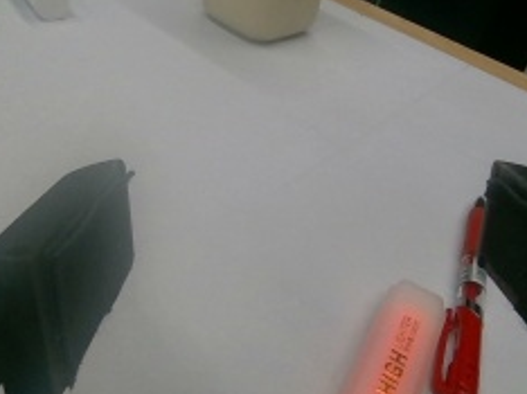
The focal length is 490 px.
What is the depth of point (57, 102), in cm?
28.4
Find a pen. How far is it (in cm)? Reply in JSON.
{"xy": [465, 320], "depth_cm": 20.0}
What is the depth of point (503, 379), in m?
0.20
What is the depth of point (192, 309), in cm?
19.4
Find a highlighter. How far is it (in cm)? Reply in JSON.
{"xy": [383, 365], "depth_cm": 17.3}
